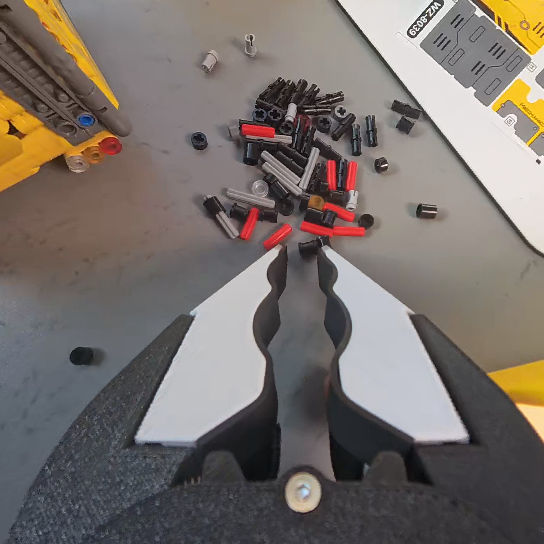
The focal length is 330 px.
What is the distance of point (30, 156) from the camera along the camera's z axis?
14.1 centimetres

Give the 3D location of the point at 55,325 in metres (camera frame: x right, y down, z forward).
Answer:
(-0.091, 0.023, 0.152)

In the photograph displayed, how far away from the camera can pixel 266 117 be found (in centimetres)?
16.9

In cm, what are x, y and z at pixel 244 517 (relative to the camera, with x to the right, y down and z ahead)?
(-0.4, 3.7, 4.8)

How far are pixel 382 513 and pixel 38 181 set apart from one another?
0.187 meters

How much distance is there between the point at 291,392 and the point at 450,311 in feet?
0.290

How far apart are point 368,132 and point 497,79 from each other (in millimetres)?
82

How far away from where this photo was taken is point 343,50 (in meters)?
0.182

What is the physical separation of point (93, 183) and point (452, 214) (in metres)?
0.179

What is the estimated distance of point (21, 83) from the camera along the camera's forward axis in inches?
4.66

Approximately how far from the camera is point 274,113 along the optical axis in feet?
0.550

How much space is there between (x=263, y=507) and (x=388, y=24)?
229 millimetres

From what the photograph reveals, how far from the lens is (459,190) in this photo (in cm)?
16.7

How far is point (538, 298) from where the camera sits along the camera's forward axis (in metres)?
0.155

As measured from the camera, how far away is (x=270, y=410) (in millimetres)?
71

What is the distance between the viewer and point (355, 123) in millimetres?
168

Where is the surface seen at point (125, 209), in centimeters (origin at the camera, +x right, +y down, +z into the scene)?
(-6.7, -2.9, 16.3)
